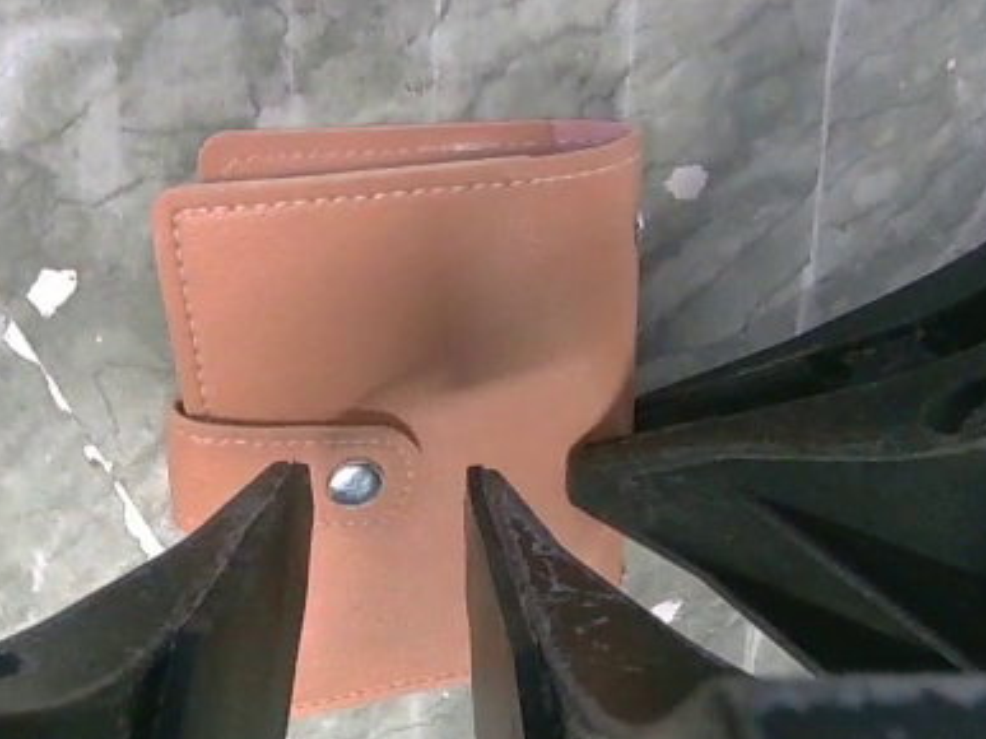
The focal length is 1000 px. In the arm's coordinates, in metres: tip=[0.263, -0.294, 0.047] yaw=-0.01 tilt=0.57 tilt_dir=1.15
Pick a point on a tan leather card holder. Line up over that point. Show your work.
Tan leather card holder: at (403, 304)
Where the gripper would land: (404, 438)
Error right in the picture ≈ 0.000 m
Error up in the picture ≈ 0.024 m
Picture right, in the arm's axes = (cos(yaw), sin(yaw)) = (cos(-0.01), sin(-0.01)) = (1.000, -0.010)
Picture up, in the arm's axes = (-sin(yaw), cos(yaw)) = (0.010, 1.000)
Move = error right · picture right + error up · picture up = 0.000 · (1.000, -0.010) + 0.024 · (0.010, 1.000) = (0.000, 0.024) m
New position = tip + move = (0.263, -0.294) + (0.000, 0.024) = (0.263, -0.270) m
Distance to move = √(0.000² + 0.024²) = 0.024 m
Lined up before moving (within 0.02 m)? 0.024 ≥ 0.02, so no
